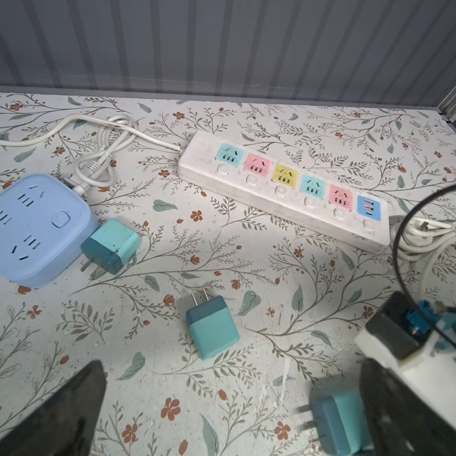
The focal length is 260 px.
(1) If the blue square socket block at (x=28, y=229) were moved to the opposite side of the gripper, would it then be to the right of the gripper from the camera's view?
Solution: Yes.
(2) To swap the blue square socket block at (x=28, y=229) and the white power strip, which way should someone at the camera slide the blue square socket block at (x=28, y=229), right or left?
Solution: Right.
